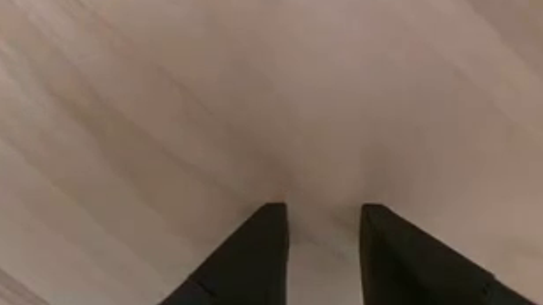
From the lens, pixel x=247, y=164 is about 10.2 cm away.
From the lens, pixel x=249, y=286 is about 7.0 cm away.
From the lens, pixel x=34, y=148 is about 9.7 cm away.
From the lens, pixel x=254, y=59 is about 9.9 cm away.
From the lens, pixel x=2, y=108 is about 9.5 cm away.
